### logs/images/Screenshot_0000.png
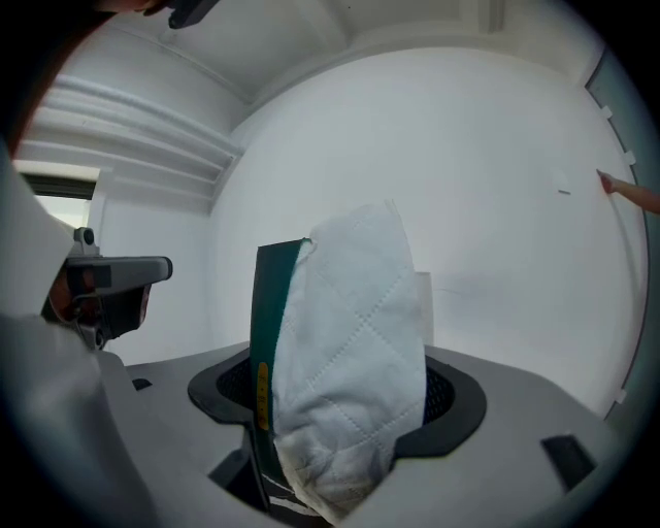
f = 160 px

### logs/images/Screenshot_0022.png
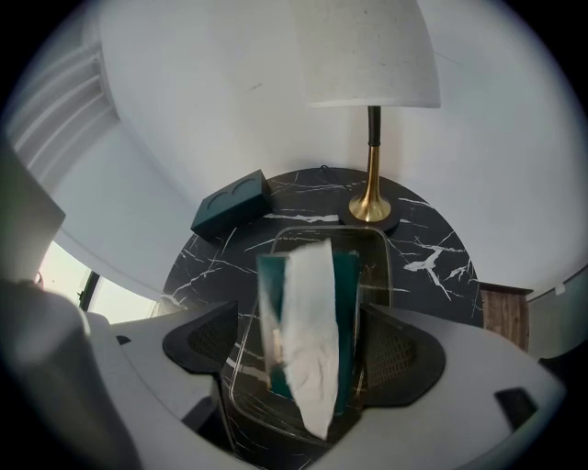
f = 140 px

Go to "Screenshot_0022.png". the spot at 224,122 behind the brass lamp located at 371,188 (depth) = 0.169 meters
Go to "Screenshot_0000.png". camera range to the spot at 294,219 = 0.742 meters
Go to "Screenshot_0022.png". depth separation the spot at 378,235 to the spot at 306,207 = 0.116 meters
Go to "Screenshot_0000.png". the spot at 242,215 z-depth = 0.926 meters
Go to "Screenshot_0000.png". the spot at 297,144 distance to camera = 0.745 meters
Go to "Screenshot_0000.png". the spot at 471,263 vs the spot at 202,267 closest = the spot at 471,263
